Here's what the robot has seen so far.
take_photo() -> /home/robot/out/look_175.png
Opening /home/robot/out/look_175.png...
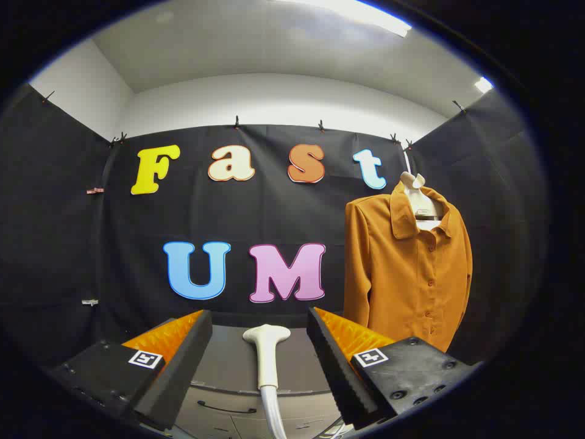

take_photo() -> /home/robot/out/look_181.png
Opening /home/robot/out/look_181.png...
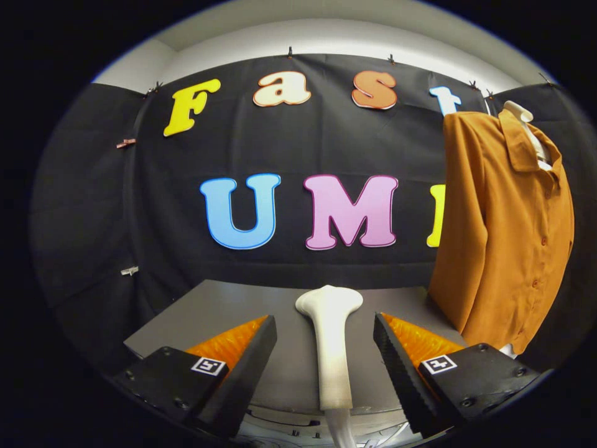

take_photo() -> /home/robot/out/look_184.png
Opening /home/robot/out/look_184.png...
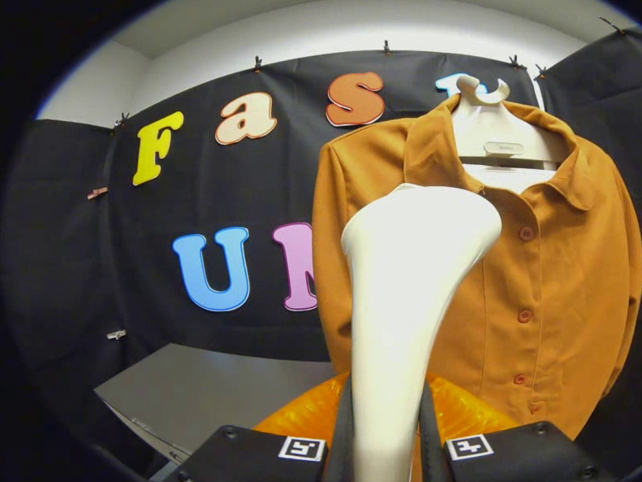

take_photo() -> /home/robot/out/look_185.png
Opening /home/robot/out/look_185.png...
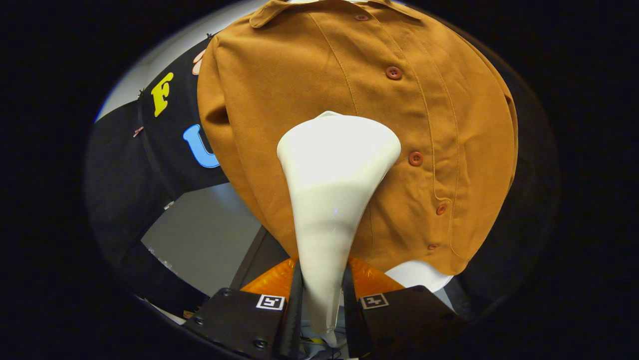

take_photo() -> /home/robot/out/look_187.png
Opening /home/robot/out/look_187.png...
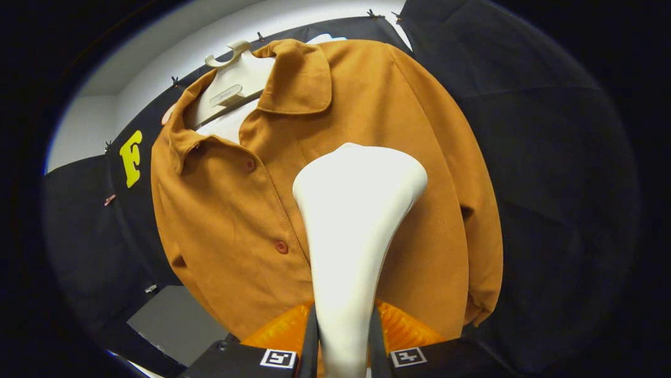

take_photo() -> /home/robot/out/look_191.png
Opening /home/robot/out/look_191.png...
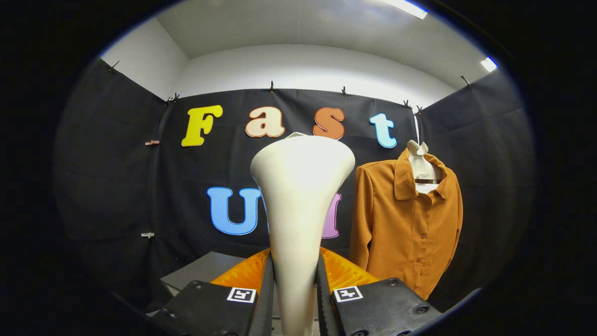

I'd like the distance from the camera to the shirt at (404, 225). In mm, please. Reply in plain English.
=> Maybe 368 millimeters.
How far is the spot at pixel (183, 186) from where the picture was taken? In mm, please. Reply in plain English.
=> I'd estimate 870 millimeters.
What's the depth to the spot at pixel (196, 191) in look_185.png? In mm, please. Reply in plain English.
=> It's about 448 millimeters away.
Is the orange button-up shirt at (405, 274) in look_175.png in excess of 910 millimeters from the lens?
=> no
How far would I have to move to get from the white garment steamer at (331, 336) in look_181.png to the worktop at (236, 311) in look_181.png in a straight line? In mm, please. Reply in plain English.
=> Estimated: 208 millimeters.
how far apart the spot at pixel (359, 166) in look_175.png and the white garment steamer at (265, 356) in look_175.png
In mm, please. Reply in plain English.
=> Close to 1162 millimeters.
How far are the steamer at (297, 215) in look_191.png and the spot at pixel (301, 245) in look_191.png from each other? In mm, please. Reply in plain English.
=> Around 25 millimeters.
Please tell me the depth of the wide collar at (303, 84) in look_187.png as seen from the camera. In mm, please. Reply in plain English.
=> It's roughly 168 millimeters from the lens.
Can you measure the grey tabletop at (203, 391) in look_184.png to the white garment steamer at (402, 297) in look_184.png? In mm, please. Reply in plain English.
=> Around 478 millimeters.
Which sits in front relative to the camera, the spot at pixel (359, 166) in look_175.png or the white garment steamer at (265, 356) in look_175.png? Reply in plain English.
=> Looks like the white garment steamer at (265, 356) in look_175.png.
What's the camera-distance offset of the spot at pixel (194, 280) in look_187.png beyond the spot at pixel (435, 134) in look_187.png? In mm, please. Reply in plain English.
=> By about 46 millimeters.
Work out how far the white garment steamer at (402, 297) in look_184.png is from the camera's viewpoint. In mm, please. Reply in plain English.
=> 108 millimeters.
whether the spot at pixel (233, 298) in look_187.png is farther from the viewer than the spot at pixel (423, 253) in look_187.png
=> yes
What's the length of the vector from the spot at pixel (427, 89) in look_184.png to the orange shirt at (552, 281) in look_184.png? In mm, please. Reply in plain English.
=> The distance is about 898 millimeters.
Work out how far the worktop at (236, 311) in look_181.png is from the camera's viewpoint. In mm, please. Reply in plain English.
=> 351 millimeters, roughly.
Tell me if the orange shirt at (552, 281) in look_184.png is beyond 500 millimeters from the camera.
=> no
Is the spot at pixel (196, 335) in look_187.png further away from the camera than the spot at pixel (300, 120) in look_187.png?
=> yes
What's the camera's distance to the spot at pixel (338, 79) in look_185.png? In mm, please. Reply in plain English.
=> The spot at pixel (338, 79) in look_185.png sits about 120 millimeters away.
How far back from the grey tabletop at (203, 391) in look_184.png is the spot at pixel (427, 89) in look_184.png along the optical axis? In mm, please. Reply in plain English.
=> 383 millimeters farther.
